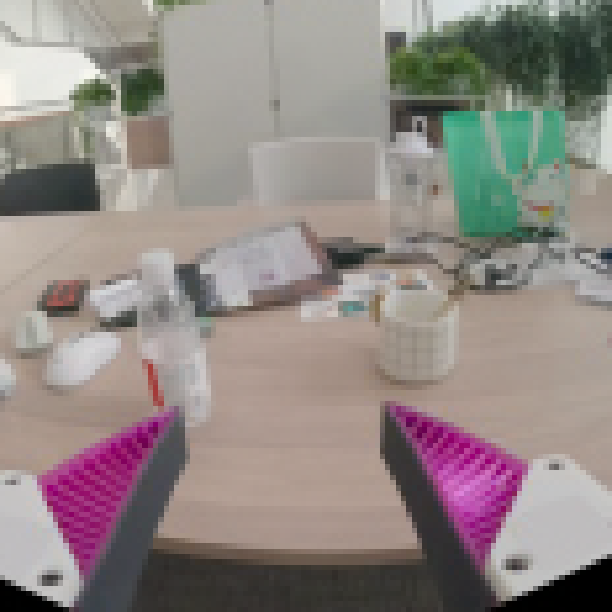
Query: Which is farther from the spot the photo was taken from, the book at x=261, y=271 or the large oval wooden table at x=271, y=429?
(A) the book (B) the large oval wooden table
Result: A
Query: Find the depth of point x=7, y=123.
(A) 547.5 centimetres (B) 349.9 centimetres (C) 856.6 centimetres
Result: B
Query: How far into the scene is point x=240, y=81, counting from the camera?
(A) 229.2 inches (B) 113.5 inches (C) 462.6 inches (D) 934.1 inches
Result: B
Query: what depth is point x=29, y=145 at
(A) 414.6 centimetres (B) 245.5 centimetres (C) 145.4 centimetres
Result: A
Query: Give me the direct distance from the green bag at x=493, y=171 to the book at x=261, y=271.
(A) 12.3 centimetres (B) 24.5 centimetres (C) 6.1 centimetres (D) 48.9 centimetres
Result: D
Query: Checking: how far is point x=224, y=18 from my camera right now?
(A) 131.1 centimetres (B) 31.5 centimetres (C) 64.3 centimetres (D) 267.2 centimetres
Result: D
